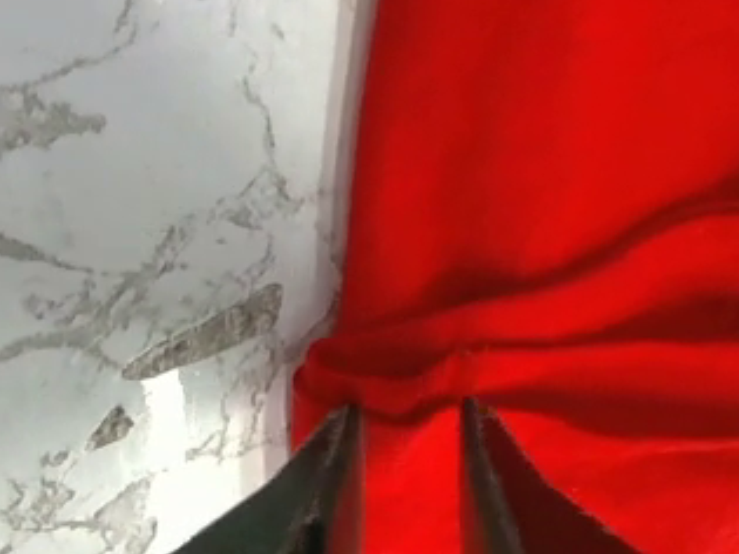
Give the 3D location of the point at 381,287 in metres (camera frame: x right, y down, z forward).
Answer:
(0.002, 0.002, 0.145)

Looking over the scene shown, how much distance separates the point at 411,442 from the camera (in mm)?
159

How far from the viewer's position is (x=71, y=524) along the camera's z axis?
152 mm

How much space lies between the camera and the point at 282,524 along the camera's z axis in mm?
93

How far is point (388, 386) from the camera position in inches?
5.93

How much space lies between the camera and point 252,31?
0.388 feet

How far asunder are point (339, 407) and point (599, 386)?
5.5 cm

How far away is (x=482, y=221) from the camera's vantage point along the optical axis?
0.472 feet

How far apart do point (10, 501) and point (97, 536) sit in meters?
0.019

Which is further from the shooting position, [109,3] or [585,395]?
[585,395]

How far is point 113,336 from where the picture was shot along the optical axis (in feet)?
0.442

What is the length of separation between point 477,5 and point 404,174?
0.085 feet

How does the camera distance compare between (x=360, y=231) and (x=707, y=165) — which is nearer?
(x=360, y=231)

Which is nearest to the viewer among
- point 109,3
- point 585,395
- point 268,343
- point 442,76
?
point 109,3

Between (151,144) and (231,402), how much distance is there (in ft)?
0.166

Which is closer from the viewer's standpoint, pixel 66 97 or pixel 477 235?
pixel 66 97

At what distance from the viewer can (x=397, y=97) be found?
128 mm

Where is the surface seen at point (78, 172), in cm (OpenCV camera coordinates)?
(-3.6, -1.3, 11.8)

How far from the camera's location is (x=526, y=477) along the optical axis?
0.106 m

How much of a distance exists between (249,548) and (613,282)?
0.311 ft

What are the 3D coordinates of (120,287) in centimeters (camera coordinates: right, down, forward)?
(-3.5, 0.2, 13.1)

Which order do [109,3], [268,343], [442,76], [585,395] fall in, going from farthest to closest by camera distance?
[585,395]
[268,343]
[442,76]
[109,3]

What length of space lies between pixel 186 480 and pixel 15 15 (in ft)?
0.277
